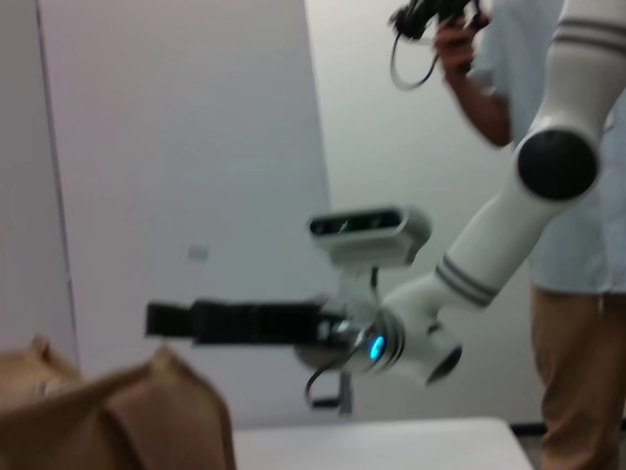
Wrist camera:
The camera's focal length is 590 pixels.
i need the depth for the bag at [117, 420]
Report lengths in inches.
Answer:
10.4 inches
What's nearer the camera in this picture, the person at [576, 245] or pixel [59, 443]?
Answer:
Pixel [59, 443]
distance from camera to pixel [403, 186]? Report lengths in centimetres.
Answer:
243.4 centimetres
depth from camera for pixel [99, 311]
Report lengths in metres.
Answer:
0.885 metres
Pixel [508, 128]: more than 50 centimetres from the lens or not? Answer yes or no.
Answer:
Yes
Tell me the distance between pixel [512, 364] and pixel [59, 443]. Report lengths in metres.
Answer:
2.549 metres
